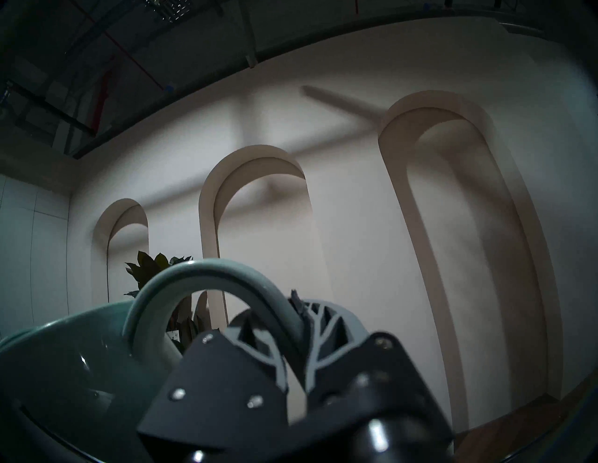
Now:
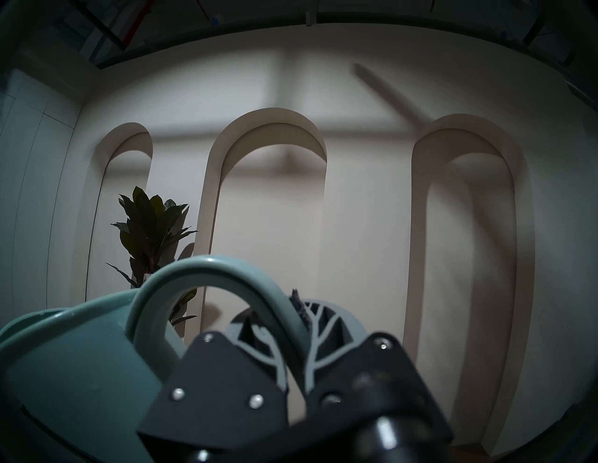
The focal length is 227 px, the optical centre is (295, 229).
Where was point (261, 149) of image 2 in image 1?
[244, 187]
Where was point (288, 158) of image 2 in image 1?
[270, 188]
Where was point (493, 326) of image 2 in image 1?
[518, 275]
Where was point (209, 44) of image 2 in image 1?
[171, 110]
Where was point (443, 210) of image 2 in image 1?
[427, 185]
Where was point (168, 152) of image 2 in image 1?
[161, 215]
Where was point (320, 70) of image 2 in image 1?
[274, 102]
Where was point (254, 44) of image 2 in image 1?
[210, 98]
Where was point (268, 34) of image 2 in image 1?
[220, 86]
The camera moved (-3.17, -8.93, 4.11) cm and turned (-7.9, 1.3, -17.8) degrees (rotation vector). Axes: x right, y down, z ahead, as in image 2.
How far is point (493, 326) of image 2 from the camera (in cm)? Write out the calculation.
In image 1: (518, 275)
Lens distortion: too large to triangulate
Estimated depth ≈ 121.3 cm
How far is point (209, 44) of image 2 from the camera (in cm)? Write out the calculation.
In image 1: (171, 110)
Lens distortion: too large to triangulate
Estimated depth ≈ 174.2 cm
